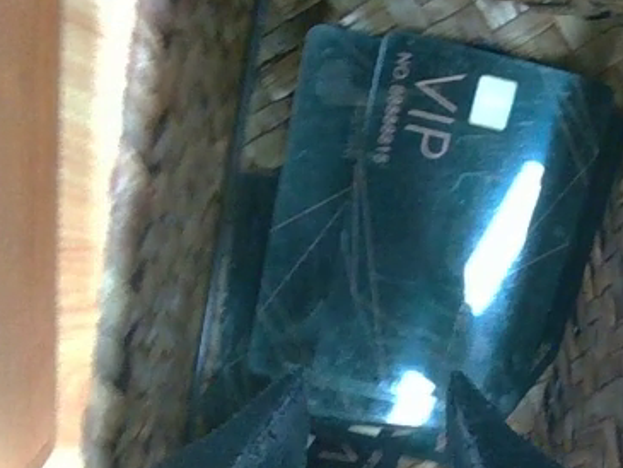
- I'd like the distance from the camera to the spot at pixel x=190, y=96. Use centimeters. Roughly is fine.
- 13 centimeters
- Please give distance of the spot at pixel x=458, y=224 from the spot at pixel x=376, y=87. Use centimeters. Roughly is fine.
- 4 centimeters
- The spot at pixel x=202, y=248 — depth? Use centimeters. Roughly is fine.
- 17 centimeters
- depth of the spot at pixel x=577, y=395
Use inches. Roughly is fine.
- 6 inches
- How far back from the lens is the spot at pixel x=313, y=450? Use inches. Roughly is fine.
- 8 inches
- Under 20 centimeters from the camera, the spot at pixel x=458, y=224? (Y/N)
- Y
